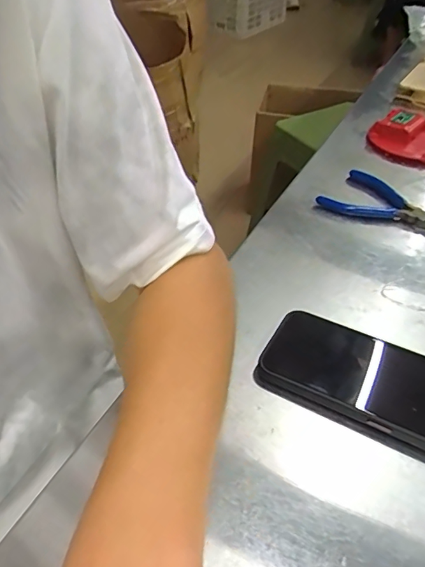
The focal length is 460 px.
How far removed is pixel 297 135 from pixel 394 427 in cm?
100.9

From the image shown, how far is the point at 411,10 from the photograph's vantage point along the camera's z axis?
3.257ft

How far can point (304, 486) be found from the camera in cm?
29.2

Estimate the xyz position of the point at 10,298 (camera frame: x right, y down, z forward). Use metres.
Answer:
(-0.124, 0.009, 0.279)

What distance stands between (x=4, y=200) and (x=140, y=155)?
0.259ft

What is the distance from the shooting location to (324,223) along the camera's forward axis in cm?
51.2

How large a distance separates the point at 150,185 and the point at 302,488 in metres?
0.212

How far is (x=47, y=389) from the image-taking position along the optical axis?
376 mm

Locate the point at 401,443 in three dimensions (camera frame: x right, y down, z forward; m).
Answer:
(0.128, 0.109, 0.311)

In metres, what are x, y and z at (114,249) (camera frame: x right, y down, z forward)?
(-0.059, -0.020, 0.277)

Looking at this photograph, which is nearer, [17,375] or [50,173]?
[50,173]

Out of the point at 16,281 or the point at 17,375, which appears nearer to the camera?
the point at 16,281

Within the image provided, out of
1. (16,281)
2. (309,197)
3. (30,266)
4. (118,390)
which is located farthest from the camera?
(309,197)

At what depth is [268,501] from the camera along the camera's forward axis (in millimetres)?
291

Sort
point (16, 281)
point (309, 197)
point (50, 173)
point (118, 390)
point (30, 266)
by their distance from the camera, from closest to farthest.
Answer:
point (50, 173) → point (16, 281) → point (30, 266) → point (118, 390) → point (309, 197)

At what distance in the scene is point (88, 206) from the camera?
262 mm

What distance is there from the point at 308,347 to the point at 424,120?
1.362 ft

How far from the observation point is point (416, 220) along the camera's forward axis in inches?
19.36

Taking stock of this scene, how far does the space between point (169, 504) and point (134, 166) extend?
0.578 feet

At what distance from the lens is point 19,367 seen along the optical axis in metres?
0.326

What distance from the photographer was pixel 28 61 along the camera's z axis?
206 mm

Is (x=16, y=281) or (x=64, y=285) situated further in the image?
(x=64, y=285)
